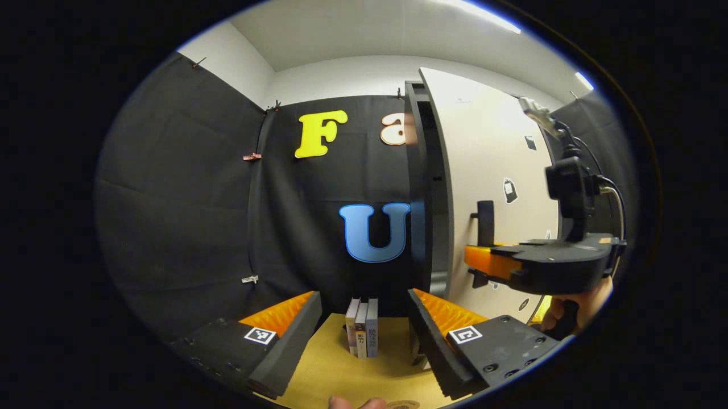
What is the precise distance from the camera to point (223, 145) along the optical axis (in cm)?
61.1

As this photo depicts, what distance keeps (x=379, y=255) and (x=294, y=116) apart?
964 millimetres

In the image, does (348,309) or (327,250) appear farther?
(327,250)

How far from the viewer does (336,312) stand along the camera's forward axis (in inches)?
30.72

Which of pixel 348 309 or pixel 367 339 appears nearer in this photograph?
pixel 367 339

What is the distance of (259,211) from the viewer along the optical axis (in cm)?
81.8

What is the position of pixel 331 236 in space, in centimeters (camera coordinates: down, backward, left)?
(15.1, -81.2, 13.8)

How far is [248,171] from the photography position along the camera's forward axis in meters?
0.795

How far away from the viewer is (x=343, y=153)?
842 mm

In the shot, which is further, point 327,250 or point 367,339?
point 327,250

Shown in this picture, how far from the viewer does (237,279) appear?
0.637 metres

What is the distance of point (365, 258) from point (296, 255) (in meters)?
0.333

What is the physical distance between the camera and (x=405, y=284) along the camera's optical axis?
75.5 cm

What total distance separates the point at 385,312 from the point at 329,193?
723mm

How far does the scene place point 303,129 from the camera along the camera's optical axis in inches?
34.07

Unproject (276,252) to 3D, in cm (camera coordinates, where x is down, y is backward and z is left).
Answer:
(26.1, -81.9, 43.3)

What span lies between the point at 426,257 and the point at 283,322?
11.95 inches

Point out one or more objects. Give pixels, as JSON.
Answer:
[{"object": "wooden worktop", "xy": [352, 375]}]
